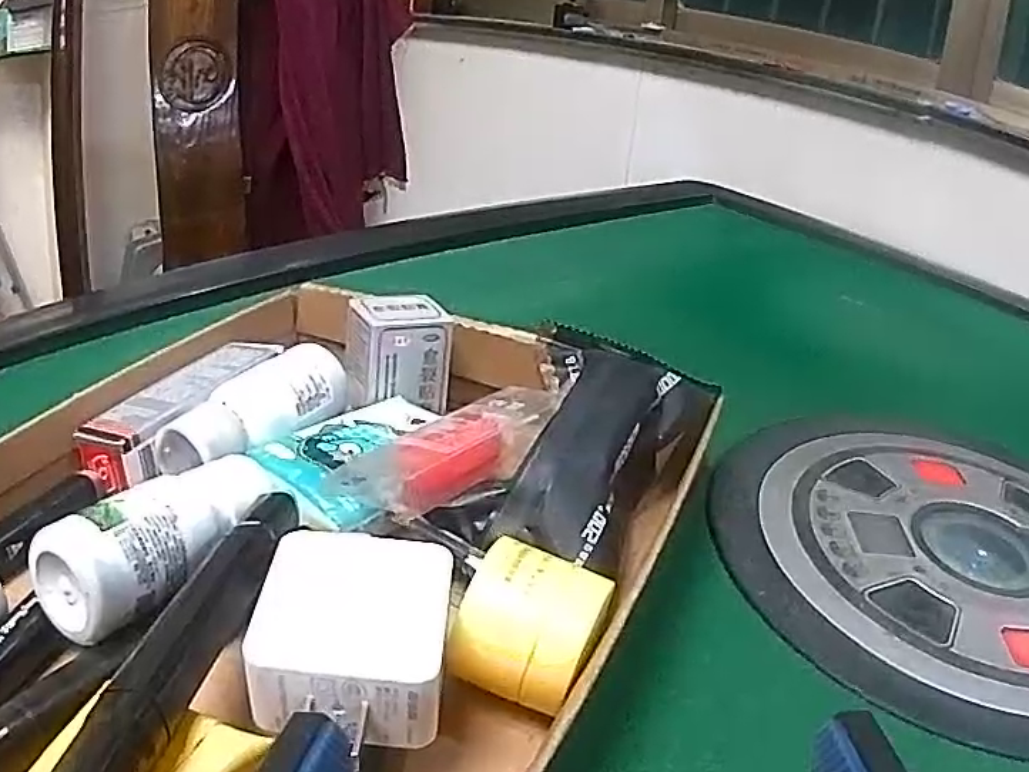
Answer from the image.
Query: If a vertical line swept across the image from left to right, which would it hit last: the plug at (345,635) or the round panel at (965,593)?
(a) the round panel
(b) the plug
Result: a
Query: From the camera's view, the space between the tape roll at (530,628) and the plug at (345,635) lies on which side of the plug at (345,635), right or left?
(a) left
(b) right
Result: b
Query: If someone who confuses left with right were asked to point at the object on the left here, which would they point at, the tape roll at (530,628) or the round panel at (965,593)?
(a) the tape roll
(b) the round panel
Result: b
